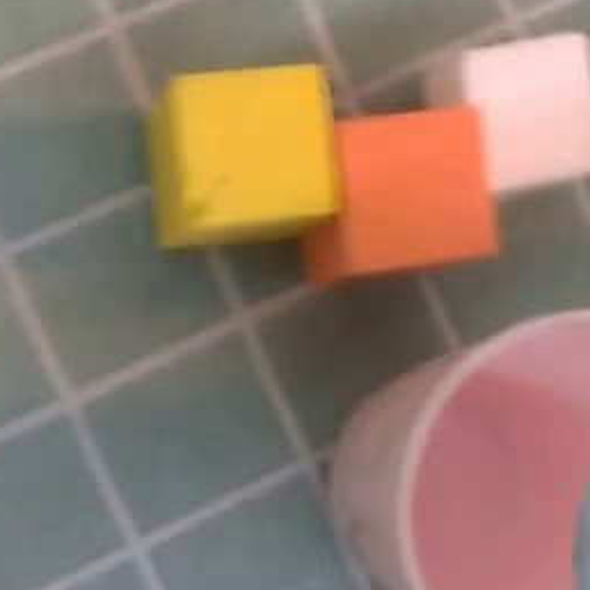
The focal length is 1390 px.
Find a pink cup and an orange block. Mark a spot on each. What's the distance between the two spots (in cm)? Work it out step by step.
Pink cup: at (465, 465), depth ≈ 33.6 cm
Orange block: at (419, 209), depth ≈ 30.9 cm
Gap in the image plane ≈ 6.0 cm
Depth gap = 33.6 − 30.9 = 2.7 cm
Total distance = √(gap in the image plane² + depth gap²) = √(6.0² + 2.7²) = 6.6 cm
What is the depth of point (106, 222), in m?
0.34
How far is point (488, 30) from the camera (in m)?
0.36
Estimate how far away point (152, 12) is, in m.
0.34
